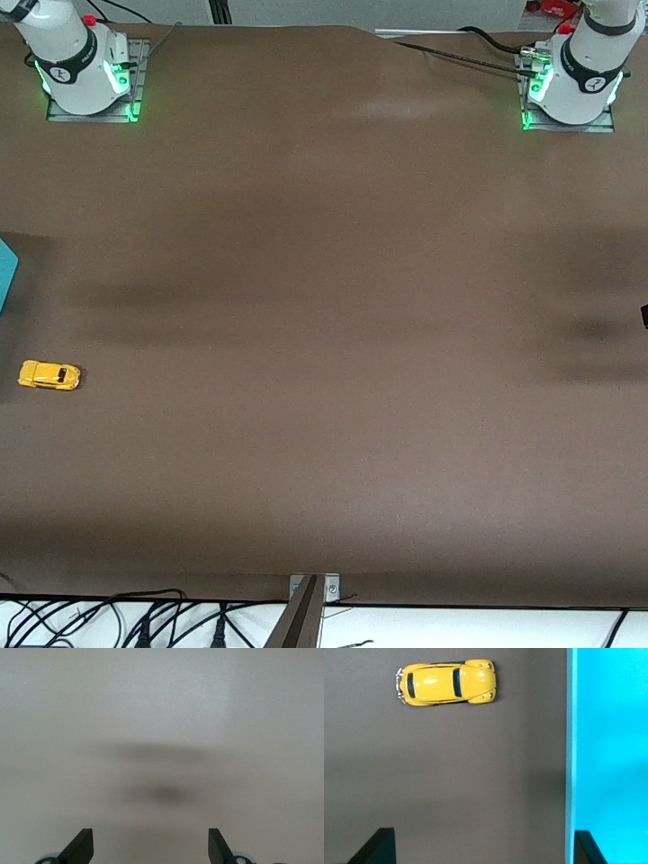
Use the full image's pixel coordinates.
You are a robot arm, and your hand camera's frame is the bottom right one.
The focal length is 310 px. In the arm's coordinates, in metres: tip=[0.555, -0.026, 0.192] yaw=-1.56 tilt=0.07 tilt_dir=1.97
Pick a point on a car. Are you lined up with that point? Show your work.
Car: at (446, 684)
Spot straight below the gripper: (507, 752)
Offset right in the image ≈ -0.060 m
Offset up in the image ≈ 0.081 m
Image right, in the arm's axes = (cos(yaw), sin(yaw)) = (cos(-1.56), sin(-1.56)) = (0.011, -1.000)
Image up, in the arm's axes = (-sin(yaw), cos(yaw)) = (1.000, 0.011)
Move = offset right × image right + offset up × image up = -0.060 × (0.011, -1.000) + 0.081 × (1.000, 0.011) = (0.080, 0.061) m
Goal = tip + move = (0.555, -0.026) + (0.080, 0.061) = (0.635, 0.035) m
Length of the move = √(0.080² + 0.061²) = 0.101 m
Lined up (within 0.02 m)? 0.101 ≥ 0.02, so no
